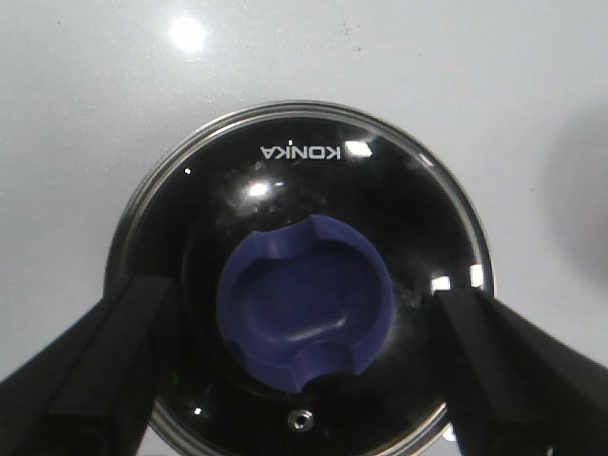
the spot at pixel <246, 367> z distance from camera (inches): 6.2
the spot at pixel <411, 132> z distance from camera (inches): 12.1
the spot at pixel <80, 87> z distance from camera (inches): 12.1
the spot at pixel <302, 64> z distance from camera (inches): 12.2
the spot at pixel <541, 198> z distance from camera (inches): 12.0
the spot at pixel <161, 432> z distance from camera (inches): 8.0
